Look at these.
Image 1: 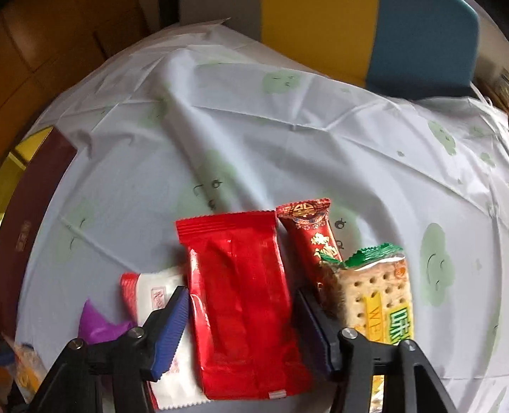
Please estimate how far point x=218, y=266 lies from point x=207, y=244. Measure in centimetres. roughly 1.3 cm
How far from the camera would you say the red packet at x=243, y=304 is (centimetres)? roughly 10.0 cm
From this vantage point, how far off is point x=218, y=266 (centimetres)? roughly 10.9 cm
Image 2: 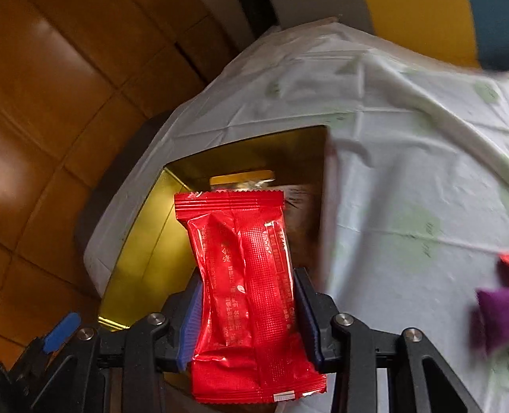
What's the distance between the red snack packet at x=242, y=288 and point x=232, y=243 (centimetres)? roughly 2.1 cm
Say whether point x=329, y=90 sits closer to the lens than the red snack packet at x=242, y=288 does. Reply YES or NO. NO
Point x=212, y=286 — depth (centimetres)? roughly 10.0 cm
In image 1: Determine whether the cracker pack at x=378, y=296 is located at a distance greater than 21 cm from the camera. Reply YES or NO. NO
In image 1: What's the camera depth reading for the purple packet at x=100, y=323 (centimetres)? roughly 9.0 cm
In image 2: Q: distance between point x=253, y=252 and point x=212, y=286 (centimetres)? roughly 2.4 cm
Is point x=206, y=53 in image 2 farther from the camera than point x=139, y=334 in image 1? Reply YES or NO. YES
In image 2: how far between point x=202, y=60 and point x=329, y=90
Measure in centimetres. roughly 103.7 cm
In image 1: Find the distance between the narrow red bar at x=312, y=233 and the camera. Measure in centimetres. roughly 12.1 cm
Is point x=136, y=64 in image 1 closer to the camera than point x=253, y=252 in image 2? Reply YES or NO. NO
